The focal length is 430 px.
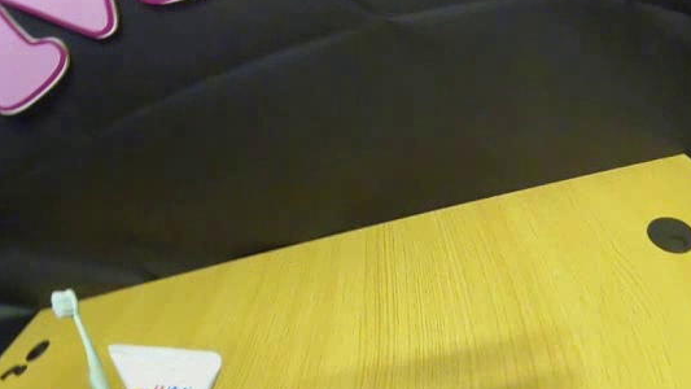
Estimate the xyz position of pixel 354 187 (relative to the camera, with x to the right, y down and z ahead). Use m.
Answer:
(0.010, -0.008, 0.437)

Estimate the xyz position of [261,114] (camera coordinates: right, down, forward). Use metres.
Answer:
(-0.074, -0.086, 0.385)

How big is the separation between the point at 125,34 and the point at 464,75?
0.304 meters

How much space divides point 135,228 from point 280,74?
11.10 inches

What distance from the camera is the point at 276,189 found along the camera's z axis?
43.8 centimetres

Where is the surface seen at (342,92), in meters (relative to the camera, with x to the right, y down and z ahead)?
(0.003, -0.104, 0.376)

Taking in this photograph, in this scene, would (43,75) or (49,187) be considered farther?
(49,187)

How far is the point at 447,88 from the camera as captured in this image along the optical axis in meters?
0.372

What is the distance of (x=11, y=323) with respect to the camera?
0.589 metres

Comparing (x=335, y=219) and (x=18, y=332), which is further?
(x=18, y=332)

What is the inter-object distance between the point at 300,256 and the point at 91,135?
0.898 ft

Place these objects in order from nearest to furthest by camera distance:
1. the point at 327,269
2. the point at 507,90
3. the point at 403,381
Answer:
the point at 403,381
the point at 507,90
the point at 327,269

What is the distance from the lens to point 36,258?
48.5 cm

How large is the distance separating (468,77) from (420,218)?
0.175m

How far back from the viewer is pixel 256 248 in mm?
489

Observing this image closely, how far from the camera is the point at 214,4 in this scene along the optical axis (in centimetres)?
32.0

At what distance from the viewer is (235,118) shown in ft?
1.266

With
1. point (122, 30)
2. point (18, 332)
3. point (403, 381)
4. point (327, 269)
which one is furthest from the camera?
point (18, 332)

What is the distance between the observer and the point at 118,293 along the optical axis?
0.543m

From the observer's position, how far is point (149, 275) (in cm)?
51.3

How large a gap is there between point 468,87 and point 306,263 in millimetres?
266

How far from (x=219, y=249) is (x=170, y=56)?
26.9 cm

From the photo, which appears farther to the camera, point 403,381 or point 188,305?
point 188,305
